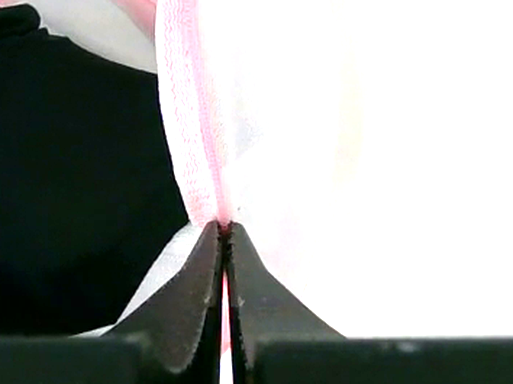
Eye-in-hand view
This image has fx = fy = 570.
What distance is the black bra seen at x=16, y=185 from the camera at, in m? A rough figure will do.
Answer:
0.27 m
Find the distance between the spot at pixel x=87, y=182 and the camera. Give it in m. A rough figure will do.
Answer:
0.27 m
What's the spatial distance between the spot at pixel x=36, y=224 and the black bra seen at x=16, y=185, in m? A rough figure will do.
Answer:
0.02 m
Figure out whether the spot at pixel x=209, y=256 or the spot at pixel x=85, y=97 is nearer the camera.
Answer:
the spot at pixel x=209, y=256
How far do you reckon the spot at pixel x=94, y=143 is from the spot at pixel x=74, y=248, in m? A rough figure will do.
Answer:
0.05 m
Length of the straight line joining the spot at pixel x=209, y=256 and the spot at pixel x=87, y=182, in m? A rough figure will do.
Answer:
0.17 m
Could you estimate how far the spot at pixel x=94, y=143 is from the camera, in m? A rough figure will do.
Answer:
0.27 m
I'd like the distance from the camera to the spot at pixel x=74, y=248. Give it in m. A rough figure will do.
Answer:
0.27 m
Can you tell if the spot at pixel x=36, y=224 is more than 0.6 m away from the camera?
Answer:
no
